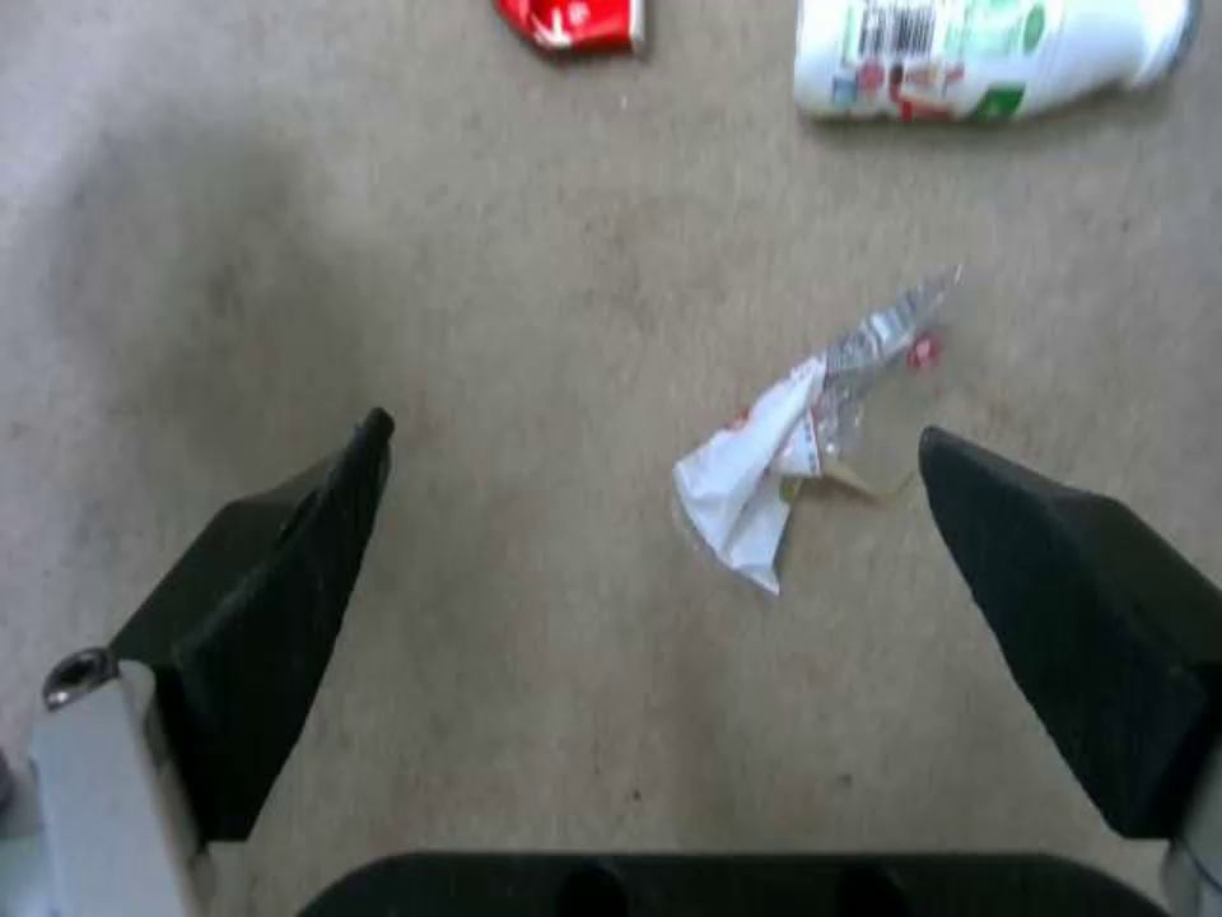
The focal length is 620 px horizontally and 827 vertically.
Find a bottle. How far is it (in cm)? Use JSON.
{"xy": [876, 59], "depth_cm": 23.2}
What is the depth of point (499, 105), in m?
0.300
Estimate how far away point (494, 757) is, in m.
0.233
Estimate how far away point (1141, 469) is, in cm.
21.5
